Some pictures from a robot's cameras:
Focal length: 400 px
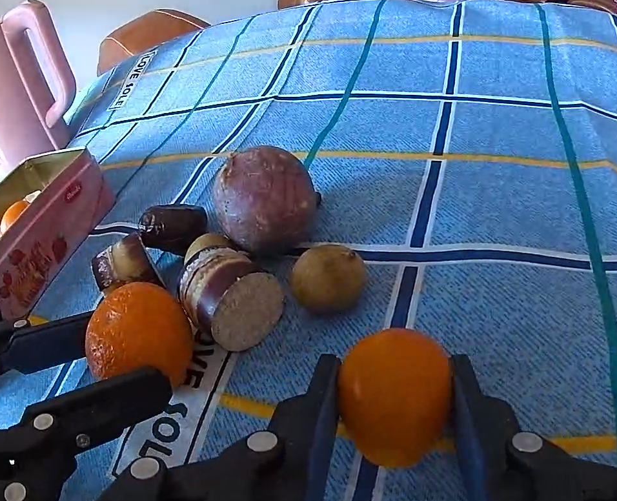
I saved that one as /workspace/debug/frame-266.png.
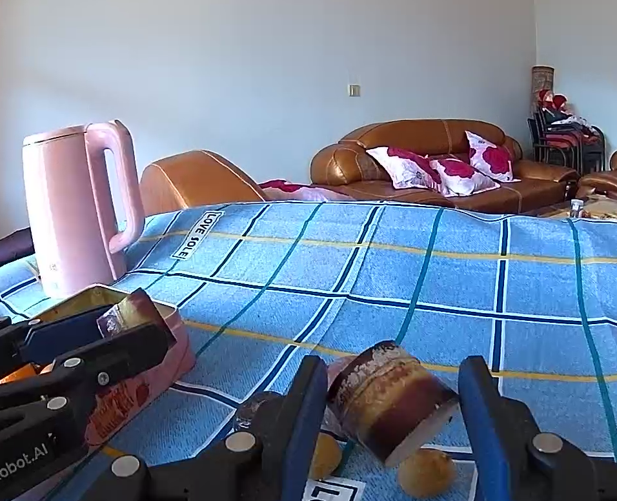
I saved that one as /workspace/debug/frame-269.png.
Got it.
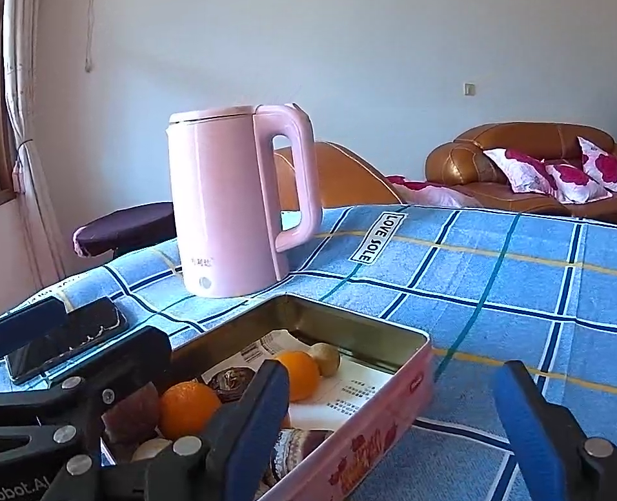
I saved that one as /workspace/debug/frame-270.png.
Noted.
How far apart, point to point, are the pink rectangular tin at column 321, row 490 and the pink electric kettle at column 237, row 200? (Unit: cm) around 32.9 cm
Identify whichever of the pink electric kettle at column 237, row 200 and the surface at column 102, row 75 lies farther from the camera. the surface at column 102, row 75
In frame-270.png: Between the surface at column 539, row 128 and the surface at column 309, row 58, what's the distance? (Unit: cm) around 174.5 cm
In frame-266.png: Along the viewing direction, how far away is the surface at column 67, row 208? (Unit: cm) around 23.7 cm
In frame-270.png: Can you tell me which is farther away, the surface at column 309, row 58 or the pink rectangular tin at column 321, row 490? the surface at column 309, row 58
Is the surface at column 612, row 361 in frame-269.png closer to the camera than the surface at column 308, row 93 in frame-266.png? yes
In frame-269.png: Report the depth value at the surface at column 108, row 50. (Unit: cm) around 194.5 cm
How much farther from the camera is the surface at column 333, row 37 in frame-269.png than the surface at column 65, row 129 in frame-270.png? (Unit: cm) 61.2 cm
